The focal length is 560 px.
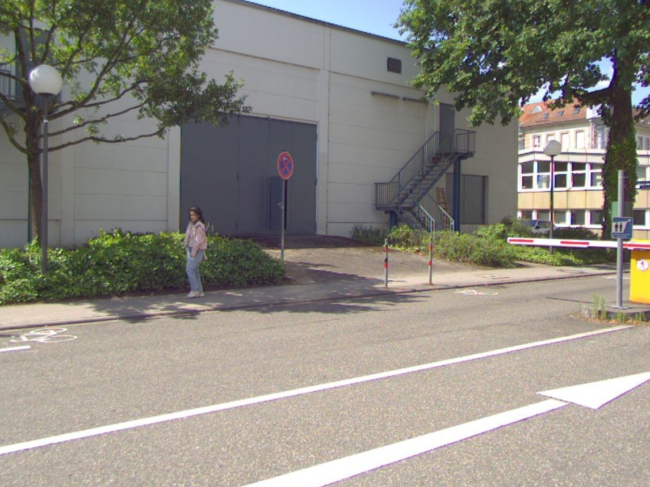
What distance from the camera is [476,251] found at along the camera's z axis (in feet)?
56.2

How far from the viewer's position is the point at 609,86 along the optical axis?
21151mm

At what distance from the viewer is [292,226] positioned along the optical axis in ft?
69.6

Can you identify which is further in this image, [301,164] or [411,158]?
[411,158]

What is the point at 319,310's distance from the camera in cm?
898

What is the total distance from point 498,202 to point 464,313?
2123 cm

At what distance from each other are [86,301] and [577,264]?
1475 centimetres

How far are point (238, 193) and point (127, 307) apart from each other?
1144 cm

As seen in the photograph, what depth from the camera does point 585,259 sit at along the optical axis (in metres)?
19.8

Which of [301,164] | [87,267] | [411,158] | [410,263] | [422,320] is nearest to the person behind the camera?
[422,320]

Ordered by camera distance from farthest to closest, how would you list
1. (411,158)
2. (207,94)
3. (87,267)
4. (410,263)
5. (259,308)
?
(411,158) > (410,263) > (207,94) > (87,267) > (259,308)

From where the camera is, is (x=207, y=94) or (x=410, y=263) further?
(x=410, y=263)

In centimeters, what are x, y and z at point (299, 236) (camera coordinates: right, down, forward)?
(-89, -23, 1885)

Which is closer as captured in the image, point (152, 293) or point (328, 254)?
point (152, 293)

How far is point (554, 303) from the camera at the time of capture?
1031cm

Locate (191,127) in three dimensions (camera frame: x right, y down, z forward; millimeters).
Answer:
(-4486, -3759, 18221)

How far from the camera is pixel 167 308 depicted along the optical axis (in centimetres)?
871

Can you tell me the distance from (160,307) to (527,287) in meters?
7.96

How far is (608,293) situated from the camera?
462 inches

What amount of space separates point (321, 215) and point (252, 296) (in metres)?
12.1

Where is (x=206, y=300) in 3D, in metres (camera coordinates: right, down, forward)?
(-2.04, 0.94, 9.46)

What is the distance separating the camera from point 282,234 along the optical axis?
19106mm

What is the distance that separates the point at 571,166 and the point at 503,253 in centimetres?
2654
